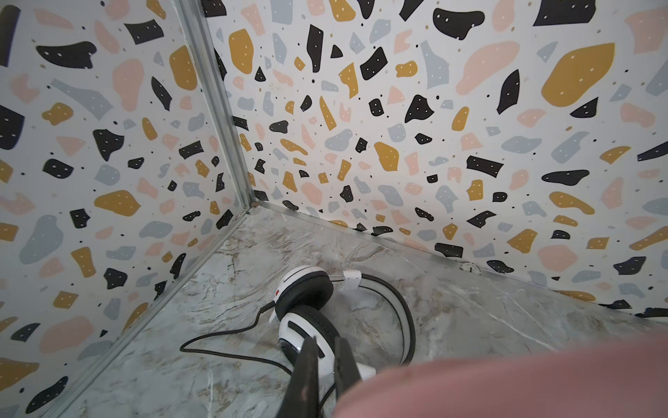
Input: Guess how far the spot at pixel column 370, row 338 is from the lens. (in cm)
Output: 39.3
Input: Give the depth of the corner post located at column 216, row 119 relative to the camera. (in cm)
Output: 51.4
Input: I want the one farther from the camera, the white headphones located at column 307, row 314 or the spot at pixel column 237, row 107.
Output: spot at pixel column 237, row 107
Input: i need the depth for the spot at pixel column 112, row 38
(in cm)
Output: 34.1
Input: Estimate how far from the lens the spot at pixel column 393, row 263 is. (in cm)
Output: 49.8
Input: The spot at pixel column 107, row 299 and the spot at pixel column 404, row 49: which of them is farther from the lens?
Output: spot at pixel column 107, row 299
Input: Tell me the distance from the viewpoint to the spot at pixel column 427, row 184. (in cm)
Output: 44.9
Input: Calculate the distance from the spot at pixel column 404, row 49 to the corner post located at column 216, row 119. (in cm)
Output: 39.8
